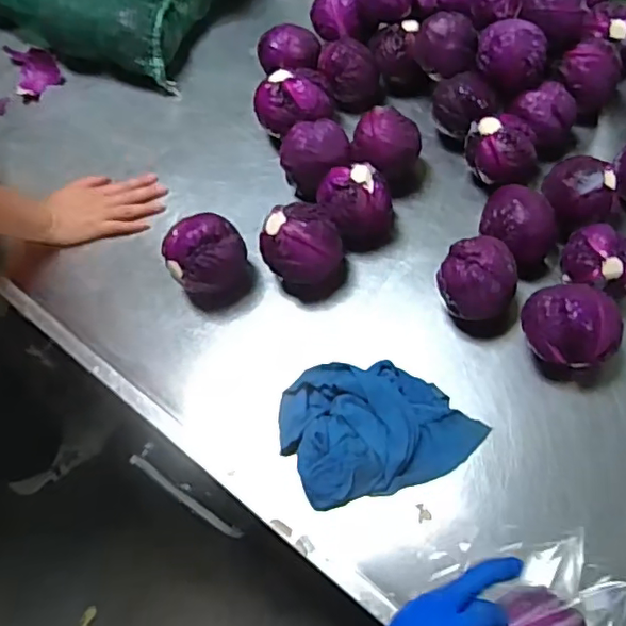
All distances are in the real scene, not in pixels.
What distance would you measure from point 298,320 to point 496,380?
27.6cm

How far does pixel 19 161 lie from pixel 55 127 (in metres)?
0.081

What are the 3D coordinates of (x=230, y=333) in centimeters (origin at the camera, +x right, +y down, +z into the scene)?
(-9.5, 2.8, 84.5)

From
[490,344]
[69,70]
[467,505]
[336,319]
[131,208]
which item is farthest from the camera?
[69,70]

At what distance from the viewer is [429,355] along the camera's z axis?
78.3 cm

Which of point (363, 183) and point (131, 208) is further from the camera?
point (131, 208)

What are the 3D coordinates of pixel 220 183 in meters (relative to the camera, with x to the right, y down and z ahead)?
(-0.120, -0.188, 0.945)

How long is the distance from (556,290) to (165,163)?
617 millimetres

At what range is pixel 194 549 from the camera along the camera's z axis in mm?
1305

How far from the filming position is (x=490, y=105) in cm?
84.2

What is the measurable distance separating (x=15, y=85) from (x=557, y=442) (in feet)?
3.318

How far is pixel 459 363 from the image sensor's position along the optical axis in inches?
30.04

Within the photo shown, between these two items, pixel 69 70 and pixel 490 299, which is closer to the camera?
pixel 490 299

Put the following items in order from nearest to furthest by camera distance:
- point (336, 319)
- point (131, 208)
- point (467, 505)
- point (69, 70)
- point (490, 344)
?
point (467, 505) → point (490, 344) → point (336, 319) → point (131, 208) → point (69, 70)

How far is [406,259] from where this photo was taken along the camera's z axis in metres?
0.845

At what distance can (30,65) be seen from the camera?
3.640 feet

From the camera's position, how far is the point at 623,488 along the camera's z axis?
64.5 cm

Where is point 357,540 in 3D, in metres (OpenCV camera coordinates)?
(0.055, 0.246, 0.671)

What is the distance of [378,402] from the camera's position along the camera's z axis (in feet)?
2.360

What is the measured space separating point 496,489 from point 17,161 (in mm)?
840

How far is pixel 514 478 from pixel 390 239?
37.0cm

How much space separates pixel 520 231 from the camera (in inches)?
28.82
